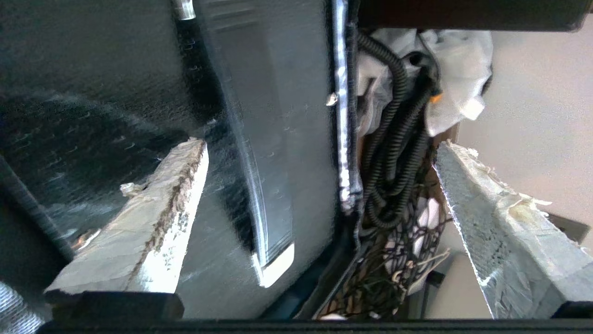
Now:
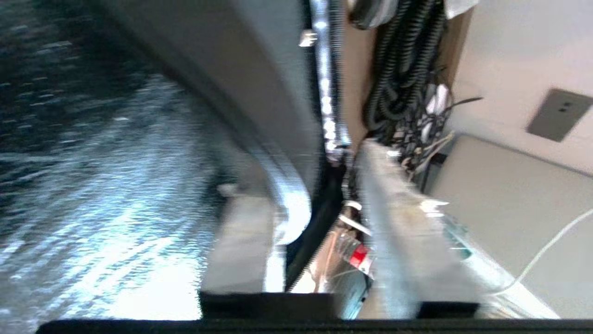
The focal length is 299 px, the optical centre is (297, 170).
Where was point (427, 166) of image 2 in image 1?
[425, 285]
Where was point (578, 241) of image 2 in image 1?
out of view
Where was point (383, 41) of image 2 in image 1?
[369, 149]
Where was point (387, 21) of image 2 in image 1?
[372, 132]
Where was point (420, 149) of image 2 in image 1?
[413, 263]
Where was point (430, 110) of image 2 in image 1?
[421, 223]
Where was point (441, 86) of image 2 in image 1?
[431, 200]
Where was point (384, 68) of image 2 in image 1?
[371, 175]
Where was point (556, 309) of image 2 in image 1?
out of view
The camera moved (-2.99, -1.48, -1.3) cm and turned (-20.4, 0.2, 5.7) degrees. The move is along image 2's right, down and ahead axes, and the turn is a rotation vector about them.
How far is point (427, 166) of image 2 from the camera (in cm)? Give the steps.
Same point in image 1: (425, 285)
Lens distortion: small
Corrected for the turn = (425, 285) rotated by (20.4, -0.2, -5.7) degrees = (421, 161)
Disparity in x = 421 − 427 = -6 px, too small to triangulate
Estimated depth ≈ 103.7 cm
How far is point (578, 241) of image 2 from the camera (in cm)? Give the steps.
Same point in image 1: out of view, so can't triangulate
Estimated depth ≈ 81.9 cm
